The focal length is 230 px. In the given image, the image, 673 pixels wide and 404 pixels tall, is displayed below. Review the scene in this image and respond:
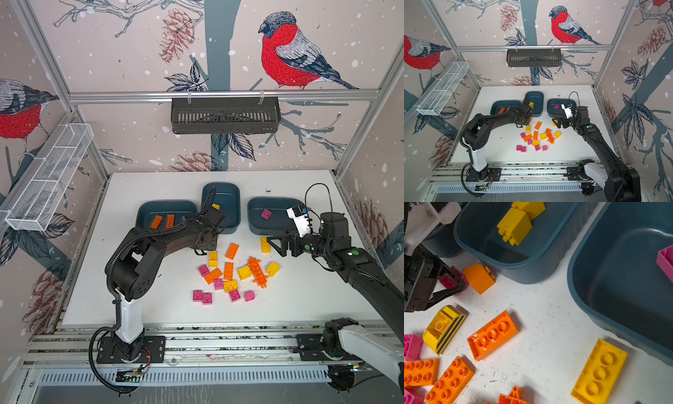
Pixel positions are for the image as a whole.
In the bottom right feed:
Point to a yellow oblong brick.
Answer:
(599, 375)

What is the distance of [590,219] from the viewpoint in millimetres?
345

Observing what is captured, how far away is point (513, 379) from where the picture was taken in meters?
0.285

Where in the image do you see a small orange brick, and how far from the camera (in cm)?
[479,277], 32.4 cm

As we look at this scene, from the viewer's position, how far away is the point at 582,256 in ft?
0.841

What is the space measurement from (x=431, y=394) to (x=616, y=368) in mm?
221

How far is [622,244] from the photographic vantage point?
307 mm

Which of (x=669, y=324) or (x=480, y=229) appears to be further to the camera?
(x=480, y=229)

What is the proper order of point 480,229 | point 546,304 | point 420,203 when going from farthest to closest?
point 480,229 → point 546,304 → point 420,203

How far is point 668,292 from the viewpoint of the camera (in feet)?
0.892

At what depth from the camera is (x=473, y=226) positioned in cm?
35.5

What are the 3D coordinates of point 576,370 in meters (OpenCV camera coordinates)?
(0.040, 0.069, 0.270)

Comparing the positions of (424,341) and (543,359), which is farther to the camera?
(424,341)

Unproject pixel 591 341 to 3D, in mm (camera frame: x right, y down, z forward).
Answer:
(58, 40, 278)

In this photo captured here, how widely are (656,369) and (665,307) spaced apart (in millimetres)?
62

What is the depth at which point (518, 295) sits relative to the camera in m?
0.330

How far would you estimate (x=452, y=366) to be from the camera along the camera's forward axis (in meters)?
0.303

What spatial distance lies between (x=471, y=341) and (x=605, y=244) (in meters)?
0.205
